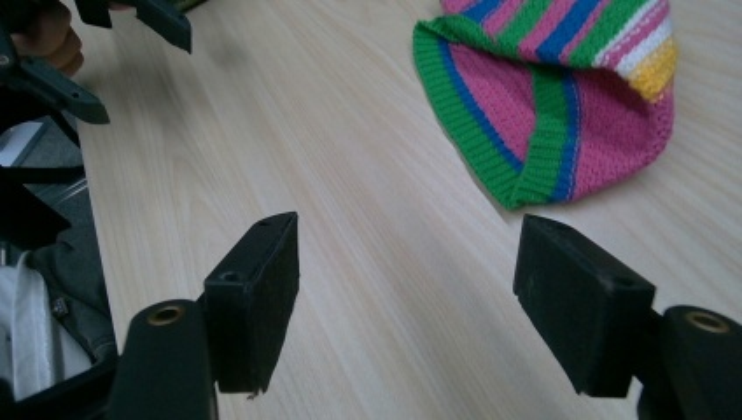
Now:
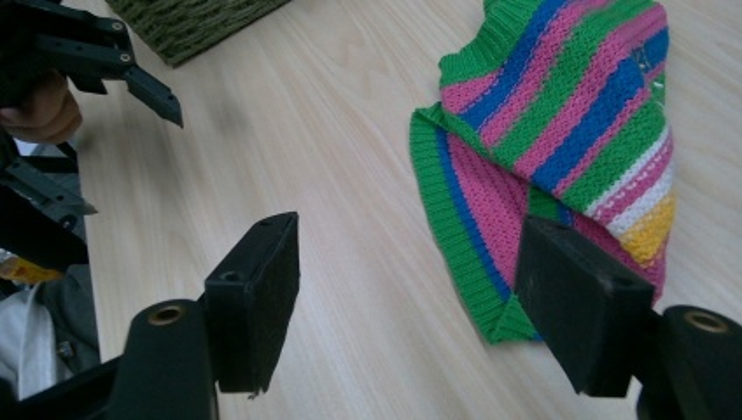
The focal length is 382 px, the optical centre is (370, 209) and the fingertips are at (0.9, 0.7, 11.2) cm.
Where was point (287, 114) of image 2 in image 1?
[289, 46]
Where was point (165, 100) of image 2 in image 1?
[176, 19]
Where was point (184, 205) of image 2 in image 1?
[188, 133]
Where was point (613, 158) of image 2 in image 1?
[615, 13]
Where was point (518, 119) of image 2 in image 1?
[519, 10]
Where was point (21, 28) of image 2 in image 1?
out of view
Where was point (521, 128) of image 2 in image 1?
[523, 15]
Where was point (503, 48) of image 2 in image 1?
out of view
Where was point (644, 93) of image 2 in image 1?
out of view
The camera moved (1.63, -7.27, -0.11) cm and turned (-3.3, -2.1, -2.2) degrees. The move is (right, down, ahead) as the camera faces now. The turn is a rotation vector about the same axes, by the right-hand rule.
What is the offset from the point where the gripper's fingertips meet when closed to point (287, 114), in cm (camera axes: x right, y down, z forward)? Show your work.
In image 1: (289, 46)
Lens distortion: small
Without the rotation = (289, 46) rotated by (3.3, 2.1, 2.2) degrees = (308, 18)
Shift in y = 18 - 114 = -96 px
Pixels from centre = 18 - 209 = -191 px
Depth = (focal length * move down - pixels from centre * move ahead) / shift = (382 * (-7.27) - (-191) * (-0.11)) / (-96) = (-2777.14 - 21.01) / (-96) = -2798.15 / (-96) = 29.1 cm
Right of the camera = (x - centre x) * depth / focal length = (287 - 370) * 29.1 / 382 = -6.3 cm
Down from the camera = (y - centre y) * depth / focal length = (114 - 209) * 29.1 / 382 = -7.2 cm
From the fingertips = (right, down, depth) - fingertips = (-6.3, -7.2, 29.1) - (0.9, 0.7, 11.2) = (-7.2, -7.9, 17.9) cm
Between the fingers? no
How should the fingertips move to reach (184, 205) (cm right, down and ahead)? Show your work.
In image 1: (188, 133)
Lens distortion: small
Without the rotation = (188, 133) rotated by (3.3, 2.1, 2.2) degrees = (206, 105)
Shift in y = 105 - 205 = -100 px
Pixels from centre = 105 - 209 = -104 px
Depth = (focal length * move down - pixels from centre * move ahead) / shift = (382 * (-7.27) - (-104) * (-0.11)) / (-100) = (-2777.14 - 11.44) / (-100) = -2788.58 / (-100) = 27.9 cm
Right of the camera = (x - centre x) * depth / focal length = (184 - 370) * 27.9 / 382 = -13.6 cm
Down from the camera = (y - centre y) * depth / focal length = (205 - 209) * 27.9 / 382 = -0.3 cm
From the fingertips = (right, down, depth) - fingertips = (-13.6, -0.3, 27.9) - (0.9, 0.7, 11.2) = (-14.5, -1.0, 16.7) cm
Between the fingers? no
